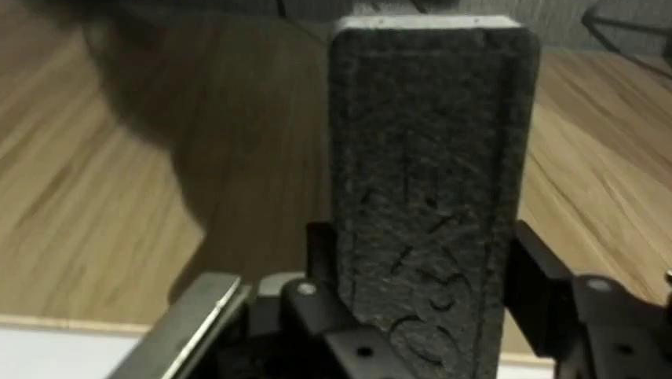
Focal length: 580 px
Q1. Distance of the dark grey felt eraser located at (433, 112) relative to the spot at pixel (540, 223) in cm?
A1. 48.7 cm

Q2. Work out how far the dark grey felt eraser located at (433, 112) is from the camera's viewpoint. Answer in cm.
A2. 14.7 cm

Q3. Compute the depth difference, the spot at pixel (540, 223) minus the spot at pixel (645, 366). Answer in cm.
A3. 50.0 cm

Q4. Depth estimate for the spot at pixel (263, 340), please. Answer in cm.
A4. 11.4 cm

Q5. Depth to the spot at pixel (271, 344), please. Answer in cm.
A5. 11.6 cm

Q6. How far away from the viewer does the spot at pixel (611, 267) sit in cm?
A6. 54.3 cm

